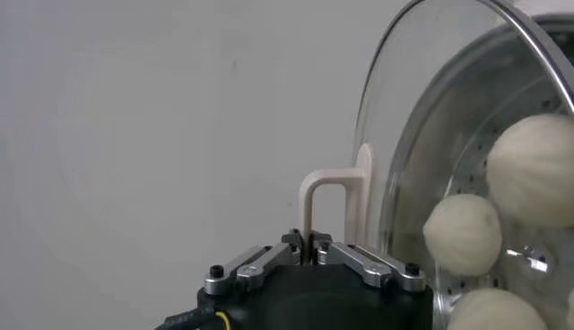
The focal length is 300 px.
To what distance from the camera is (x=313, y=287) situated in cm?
15.1

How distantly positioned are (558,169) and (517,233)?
84 mm

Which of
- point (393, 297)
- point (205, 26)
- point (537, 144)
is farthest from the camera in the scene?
point (205, 26)

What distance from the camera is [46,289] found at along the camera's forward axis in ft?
1.848

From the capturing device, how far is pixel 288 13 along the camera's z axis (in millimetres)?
501

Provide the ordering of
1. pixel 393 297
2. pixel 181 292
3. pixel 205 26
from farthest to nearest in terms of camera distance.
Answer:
pixel 181 292 > pixel 205 26 > pixel 393 297

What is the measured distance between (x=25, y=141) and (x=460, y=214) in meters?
0.708

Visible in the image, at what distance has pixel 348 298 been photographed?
14.0 centimetres

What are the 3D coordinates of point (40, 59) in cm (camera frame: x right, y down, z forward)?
(-45.0, -19.5, 52.7)

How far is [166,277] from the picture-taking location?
1.815 feet

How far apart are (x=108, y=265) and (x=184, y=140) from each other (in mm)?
286

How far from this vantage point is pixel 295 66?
1.670 ft

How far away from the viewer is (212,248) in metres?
0.544

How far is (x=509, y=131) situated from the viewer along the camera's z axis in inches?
8.86

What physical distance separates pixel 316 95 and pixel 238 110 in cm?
13.9

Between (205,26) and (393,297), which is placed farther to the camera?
(205,26)

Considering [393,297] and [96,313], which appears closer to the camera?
[393,297]

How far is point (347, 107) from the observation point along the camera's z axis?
51.7 centimetres

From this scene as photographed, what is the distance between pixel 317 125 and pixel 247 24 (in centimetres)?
21.0

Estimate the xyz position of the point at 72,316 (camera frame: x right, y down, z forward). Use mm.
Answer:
(-425, 289, 568)

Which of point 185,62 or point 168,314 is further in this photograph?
point 168,314

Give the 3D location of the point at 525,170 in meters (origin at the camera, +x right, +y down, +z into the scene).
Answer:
(0.151, 0.002, 0.187)

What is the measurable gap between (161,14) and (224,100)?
0.186 metres
